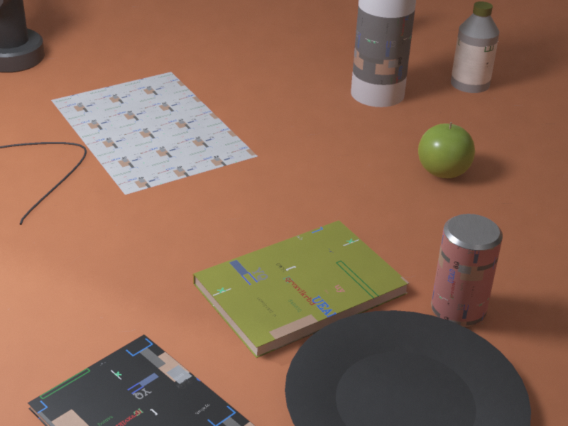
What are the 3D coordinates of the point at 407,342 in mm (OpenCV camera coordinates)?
(140, 147, 1076)

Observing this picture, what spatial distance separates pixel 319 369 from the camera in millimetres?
1032

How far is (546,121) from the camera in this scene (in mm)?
1508

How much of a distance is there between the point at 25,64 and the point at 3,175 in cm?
31.4

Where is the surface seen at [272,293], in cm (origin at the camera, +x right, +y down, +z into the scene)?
(-1.3, 9.6, 112.2)

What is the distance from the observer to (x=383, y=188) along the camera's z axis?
133.8 cm

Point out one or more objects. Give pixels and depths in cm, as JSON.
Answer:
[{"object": "book", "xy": [298, 287], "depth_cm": 113.3}]

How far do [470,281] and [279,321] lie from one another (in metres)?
0.221

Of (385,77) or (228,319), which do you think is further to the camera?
(385,77)

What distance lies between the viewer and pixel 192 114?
58.49 inches

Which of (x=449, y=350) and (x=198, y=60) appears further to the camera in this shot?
(x=198, y=60)

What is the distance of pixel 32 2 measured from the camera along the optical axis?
5.925 feet

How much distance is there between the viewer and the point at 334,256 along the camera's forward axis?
1.183 metres

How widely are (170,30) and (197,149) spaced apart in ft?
1.339

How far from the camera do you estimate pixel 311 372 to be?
102.6 cm

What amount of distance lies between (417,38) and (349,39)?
12.5 cm

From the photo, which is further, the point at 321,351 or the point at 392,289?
the point at 392,289

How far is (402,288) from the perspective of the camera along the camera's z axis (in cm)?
114.7
